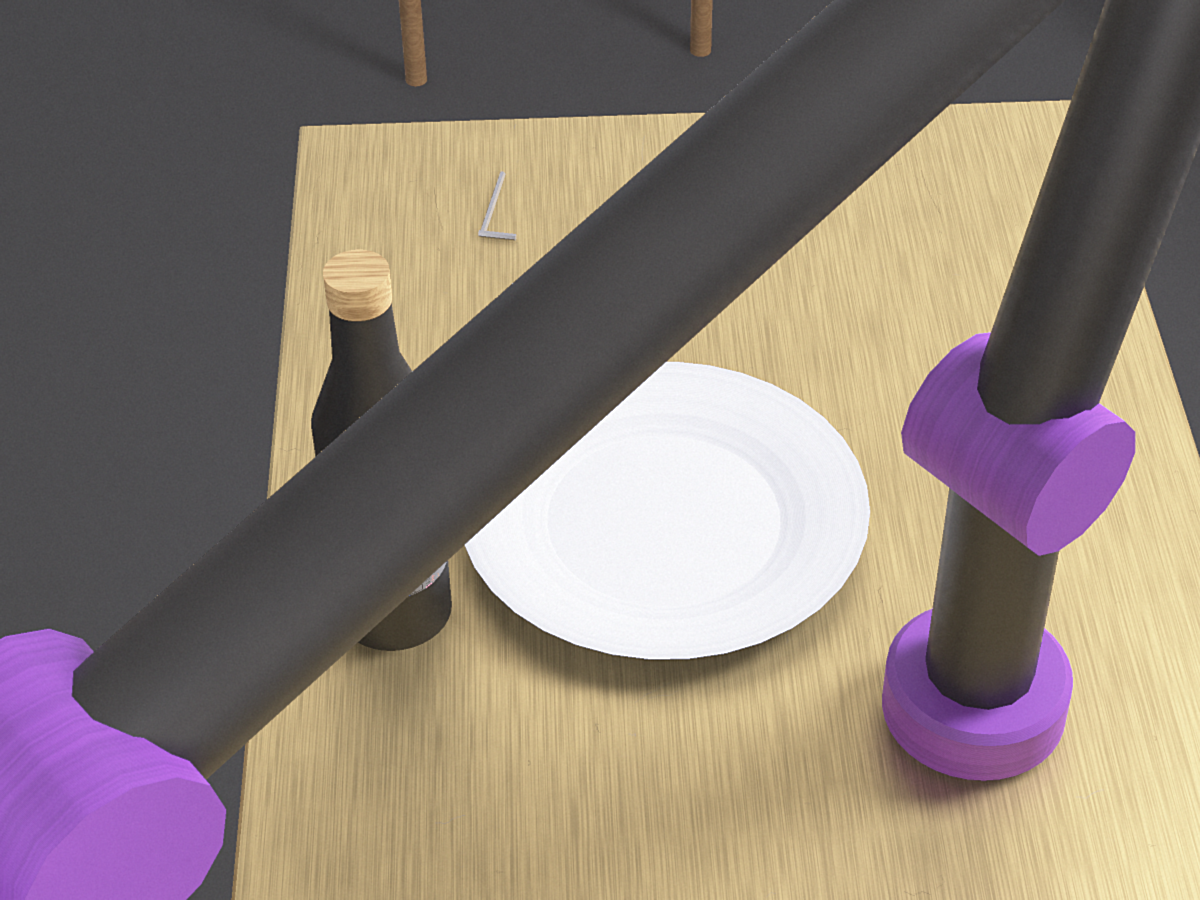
Say the depth of the hex key at pixel 489,213.
Answer: Approximately 1.41 meters
Estimate how far the hex key at pixel 489,213 lies from the surface at 125,748 in the physical scene.
Answer: Approximately 0.78 meters
What's the depth of the plate at pixel 683,521 in this frame?
Answer: Approximately 1.22 meters
How far is the surface at 125,748 from me, looking through this camera?
Answer: Approximately 0.67 meters
What's the camera depth reading for the surface at 563,463?
Answer: Approximately 1.25 meters
Distance of the plate at pixel 683,521 relative to the surface at 754,485?
Answer: Approximately 0.05 meters
What's the distance to the surface at 754,485 from the camera position?
Answer: Approximately 1.24 meters
Please report the distance between the lens and the surface at 52,637.
Answer: Approximately 0.71 meters
